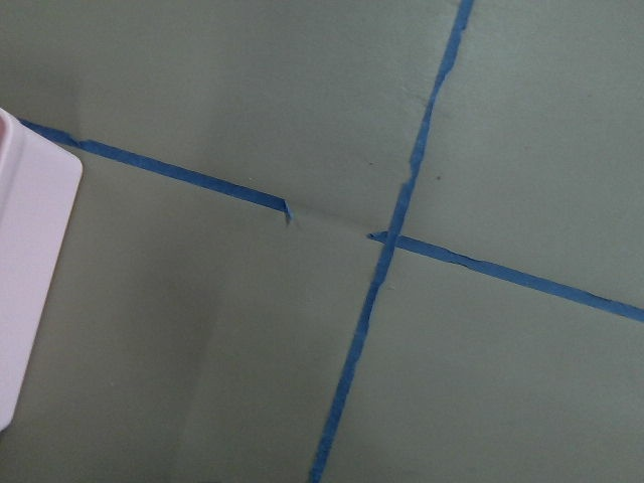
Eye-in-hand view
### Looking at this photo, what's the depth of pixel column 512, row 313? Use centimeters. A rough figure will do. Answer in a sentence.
Looking through the camera, pixel column 512, row 313 is about 37 cm away.

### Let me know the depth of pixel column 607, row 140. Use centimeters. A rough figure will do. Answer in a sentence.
Seen from the camera, pixel column 607, row 140 lies at a depth of 37 cm.

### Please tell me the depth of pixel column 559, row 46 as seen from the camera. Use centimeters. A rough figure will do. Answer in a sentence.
The depth of pixel column 559, row 46 is 38 cm.

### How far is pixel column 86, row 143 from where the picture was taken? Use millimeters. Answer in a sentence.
Pixel column 86, row 143 lies at roughly 376 mm from the camera.

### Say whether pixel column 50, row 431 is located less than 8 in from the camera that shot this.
No.

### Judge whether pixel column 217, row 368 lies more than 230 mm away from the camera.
Yes.

